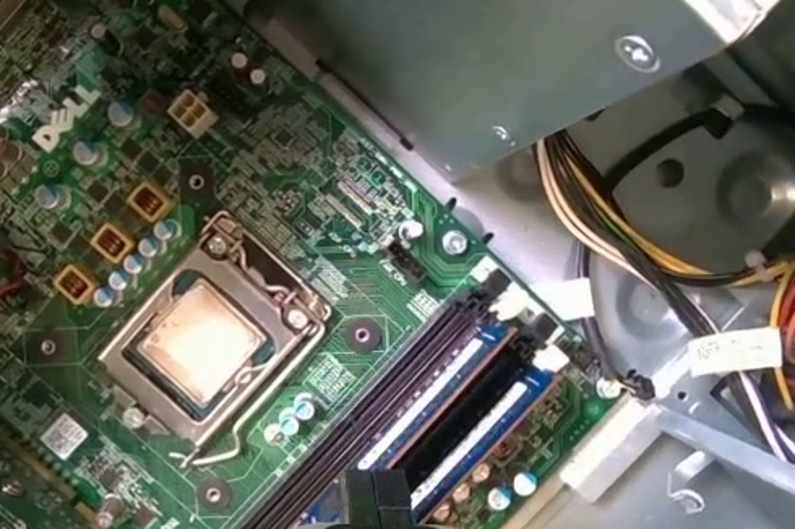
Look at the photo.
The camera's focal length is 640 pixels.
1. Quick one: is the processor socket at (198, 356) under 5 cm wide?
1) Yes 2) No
2) No
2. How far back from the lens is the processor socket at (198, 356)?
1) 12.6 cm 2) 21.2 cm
2) 21.2 cm
